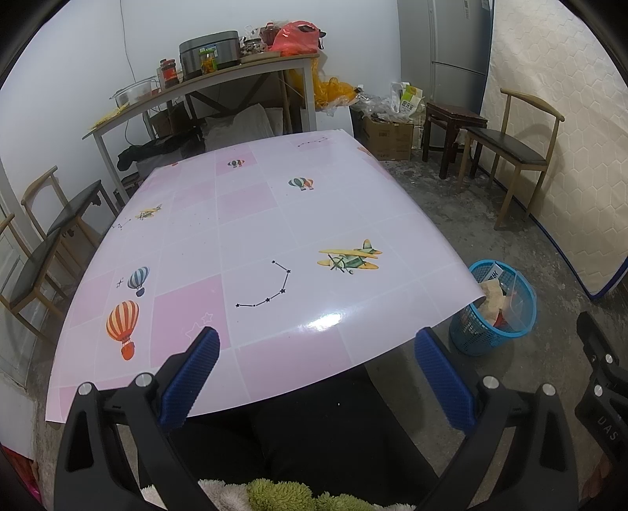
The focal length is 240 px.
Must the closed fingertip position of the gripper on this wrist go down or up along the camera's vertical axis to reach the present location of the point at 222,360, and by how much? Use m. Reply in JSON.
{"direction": "down", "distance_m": 0.052}

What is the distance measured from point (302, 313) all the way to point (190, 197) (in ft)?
1.15

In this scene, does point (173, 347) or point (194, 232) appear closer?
point (173, 347)

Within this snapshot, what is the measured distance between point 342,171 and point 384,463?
0.44 metres

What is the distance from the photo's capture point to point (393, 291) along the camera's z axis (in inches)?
9.21

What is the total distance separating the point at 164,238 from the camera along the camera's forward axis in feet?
1.09

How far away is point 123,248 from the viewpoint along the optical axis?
33.3 cm

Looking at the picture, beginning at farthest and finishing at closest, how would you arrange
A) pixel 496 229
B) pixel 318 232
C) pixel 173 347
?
pixel 496 229 > pixel 318 232 > pixel 173 347

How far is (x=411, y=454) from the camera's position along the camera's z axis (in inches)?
6.38

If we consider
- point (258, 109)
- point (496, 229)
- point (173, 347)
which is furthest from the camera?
point (258, 109)

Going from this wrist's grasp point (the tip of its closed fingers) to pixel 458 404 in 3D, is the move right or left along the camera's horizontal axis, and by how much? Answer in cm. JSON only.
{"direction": "right", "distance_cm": 5.0}

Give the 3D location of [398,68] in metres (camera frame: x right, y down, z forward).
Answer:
(0.779, -1.801, 1.575)

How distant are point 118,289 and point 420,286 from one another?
39.6cm

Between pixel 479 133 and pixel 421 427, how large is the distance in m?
1.28

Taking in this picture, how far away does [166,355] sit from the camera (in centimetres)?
19.9

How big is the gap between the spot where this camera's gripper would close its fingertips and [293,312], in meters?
0.10

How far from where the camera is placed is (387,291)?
9.24 inches

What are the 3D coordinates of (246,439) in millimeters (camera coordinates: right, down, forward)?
(-72, 185, 202)

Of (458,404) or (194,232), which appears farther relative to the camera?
(194,232)

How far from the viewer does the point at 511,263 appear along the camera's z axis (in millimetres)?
819

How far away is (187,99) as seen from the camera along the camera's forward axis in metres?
1.48

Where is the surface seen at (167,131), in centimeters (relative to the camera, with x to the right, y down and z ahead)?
(-109.9, -99.6, 136.8)

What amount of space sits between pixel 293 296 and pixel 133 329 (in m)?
0.20

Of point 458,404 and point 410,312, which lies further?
point 410,312

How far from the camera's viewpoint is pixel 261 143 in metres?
0.59

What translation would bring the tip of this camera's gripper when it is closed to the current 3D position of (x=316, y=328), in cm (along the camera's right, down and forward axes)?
(0.2, 2.2, 8.4)

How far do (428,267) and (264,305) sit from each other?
18.1 cm
